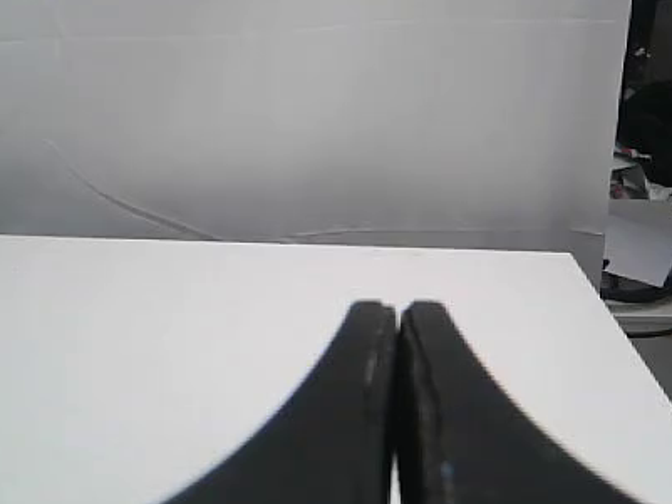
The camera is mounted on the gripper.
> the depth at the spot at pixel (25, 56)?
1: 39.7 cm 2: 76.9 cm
2
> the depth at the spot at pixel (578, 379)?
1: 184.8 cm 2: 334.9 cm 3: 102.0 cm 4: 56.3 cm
4
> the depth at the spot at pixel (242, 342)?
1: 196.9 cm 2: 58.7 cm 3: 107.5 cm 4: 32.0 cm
2
